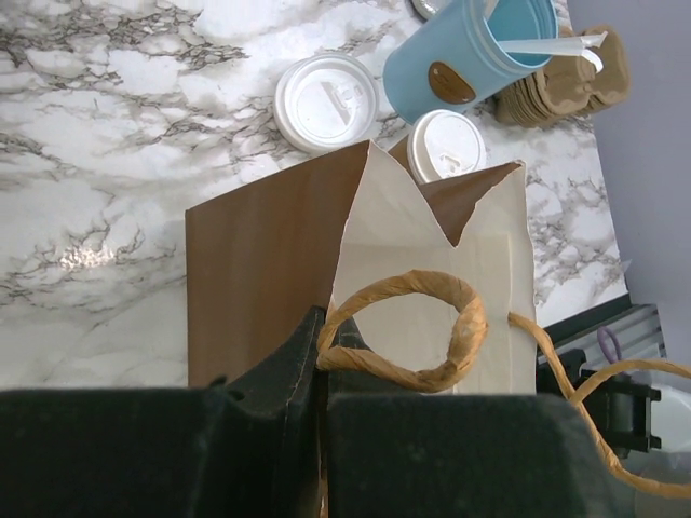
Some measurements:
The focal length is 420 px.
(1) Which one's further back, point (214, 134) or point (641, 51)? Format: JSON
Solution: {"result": "point (641, 51)"}
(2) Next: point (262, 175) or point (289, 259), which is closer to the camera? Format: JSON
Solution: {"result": "point (289, 259)"}
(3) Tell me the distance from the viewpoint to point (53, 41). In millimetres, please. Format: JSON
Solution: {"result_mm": 350}
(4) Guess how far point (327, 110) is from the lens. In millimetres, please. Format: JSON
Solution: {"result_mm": 421}
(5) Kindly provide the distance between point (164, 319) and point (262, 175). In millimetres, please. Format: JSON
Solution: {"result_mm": 166}
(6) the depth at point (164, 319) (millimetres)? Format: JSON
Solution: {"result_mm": 372}
